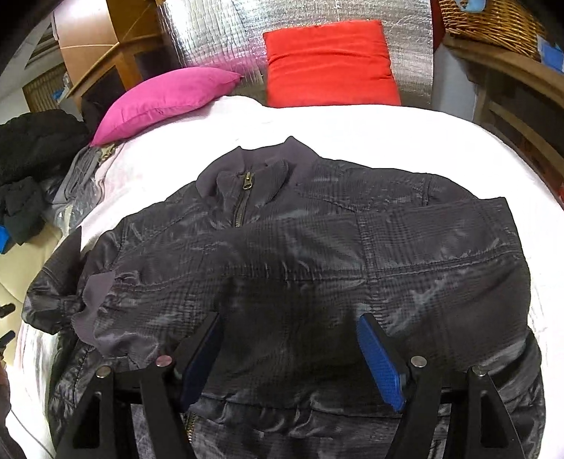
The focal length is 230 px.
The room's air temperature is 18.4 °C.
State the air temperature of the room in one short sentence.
The room's air temperature is 18.4 °C.
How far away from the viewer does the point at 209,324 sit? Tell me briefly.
About 9.3 cm.
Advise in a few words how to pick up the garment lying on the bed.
Pinch a fold of fabric and lift gently.
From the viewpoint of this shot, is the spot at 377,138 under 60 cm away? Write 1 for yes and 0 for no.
1
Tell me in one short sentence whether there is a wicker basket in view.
Yes, there is a wicker basket in the top right corner.
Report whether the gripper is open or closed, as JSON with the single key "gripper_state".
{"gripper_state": "open"}
